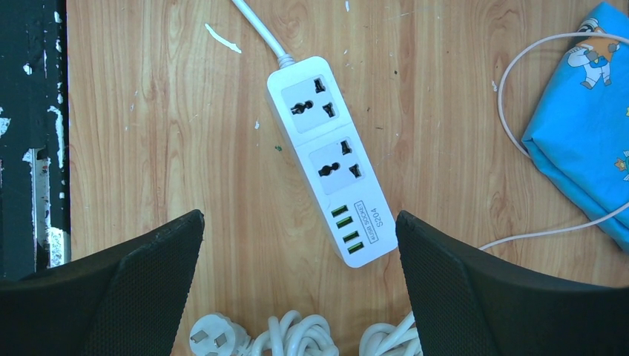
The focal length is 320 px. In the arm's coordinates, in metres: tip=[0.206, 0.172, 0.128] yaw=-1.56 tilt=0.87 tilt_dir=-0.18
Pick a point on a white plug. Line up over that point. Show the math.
White plug: pixel (304, 96)
Going straight down, the gripper lands at: (274, 198)
Gap right in the picture ≈ 0.019 m
Gap up in the picture ≈ 0.076 m
Picture right, in the arm's axes = (cos(yaw), sin(yaw)) = (cos(-1.56), sin(-1.56)) = (0.011, -1.000)
Picture up, in the arm's axes = (-sin(yaw), cos(yaw)) = (1.000, 0.011)
Move = gap right × picture right + gap up × picture up = 0.019 × (0.011, -1.000) + 0.076 × (1.000, 0.011) = (0.076, -0.018) m
Goal = tip + move = (0.206, 0.172) + (0.076, -0.018) = (0.282, 0.154) m
Distance to move = √(0.076² + (-0.018)²) = 0.078 m
Lined up already (within 0.02 m)? 0.078 ≥ 0.02, so no
